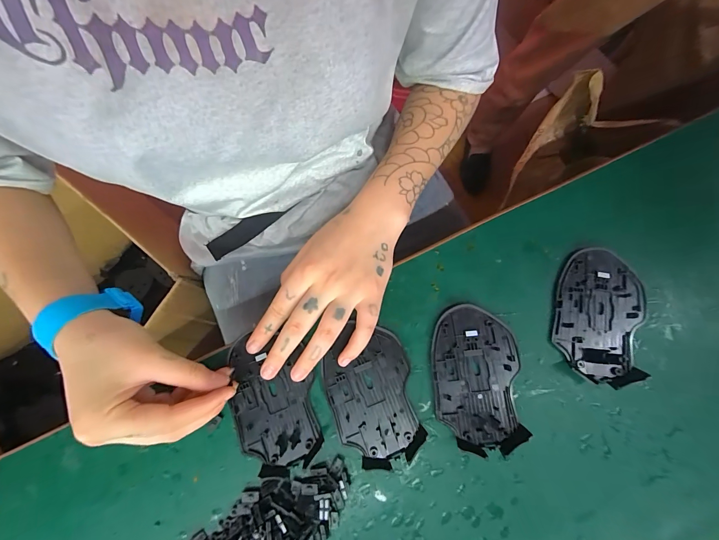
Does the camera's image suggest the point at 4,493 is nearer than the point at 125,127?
No

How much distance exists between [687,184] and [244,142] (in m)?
0.392

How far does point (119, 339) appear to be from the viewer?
8.63 inches

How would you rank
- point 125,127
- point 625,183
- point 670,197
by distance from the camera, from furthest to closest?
point 625,183
point 670,197
point 125,127

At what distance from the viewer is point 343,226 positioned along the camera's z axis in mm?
270

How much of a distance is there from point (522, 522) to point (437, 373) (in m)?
0.126

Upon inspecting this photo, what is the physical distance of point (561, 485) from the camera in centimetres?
24.7

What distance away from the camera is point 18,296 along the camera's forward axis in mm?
233

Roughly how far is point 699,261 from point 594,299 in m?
0.107

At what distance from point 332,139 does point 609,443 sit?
0.342 metres

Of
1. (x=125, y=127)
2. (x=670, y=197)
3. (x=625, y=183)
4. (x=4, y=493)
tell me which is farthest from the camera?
(x=625, y=183)

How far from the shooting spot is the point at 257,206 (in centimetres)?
32.2

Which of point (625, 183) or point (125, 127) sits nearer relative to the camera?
point (125, 127)

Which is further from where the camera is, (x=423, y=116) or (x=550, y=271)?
(x=423, y=116)

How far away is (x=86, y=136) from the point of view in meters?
0.196

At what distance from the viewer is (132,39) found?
0.512 ft

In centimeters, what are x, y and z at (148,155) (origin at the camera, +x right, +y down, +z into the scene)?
(-15.0, -8.1, 21.9)

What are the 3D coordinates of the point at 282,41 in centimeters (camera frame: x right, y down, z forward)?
(-4.5, -13.3, 18.0)

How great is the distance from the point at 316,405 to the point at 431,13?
33.7 centimetres

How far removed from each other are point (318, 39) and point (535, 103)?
1001 millimetres

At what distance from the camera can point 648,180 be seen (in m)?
0.334

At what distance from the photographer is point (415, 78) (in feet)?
1.089

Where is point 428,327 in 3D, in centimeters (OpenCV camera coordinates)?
(6.1, 5.1, 27.5)
